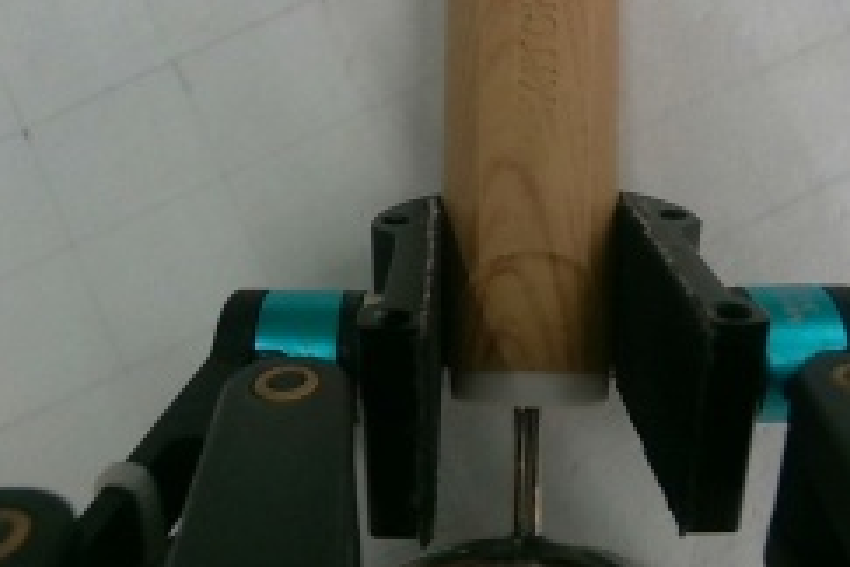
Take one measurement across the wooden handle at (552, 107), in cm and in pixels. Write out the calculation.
Real size ≈ 2.0 cm
Endpoints: (449, 105), (614, 109)
Apparent size = √((614 − 449)² + (109 − 105)²) = 165 px
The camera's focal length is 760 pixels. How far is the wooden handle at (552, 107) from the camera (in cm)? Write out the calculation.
Depth = focal length × real size / apparent size = 760 × 2.0 / 165 = 9.2 cm
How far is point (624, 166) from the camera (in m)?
0.112
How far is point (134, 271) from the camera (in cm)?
11.1
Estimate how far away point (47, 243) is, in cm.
11.1
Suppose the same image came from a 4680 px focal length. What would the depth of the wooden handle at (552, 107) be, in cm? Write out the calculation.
Depth = focal length × real size / apparent size = 4680 × 2.0 / 165 = 56.7 cm
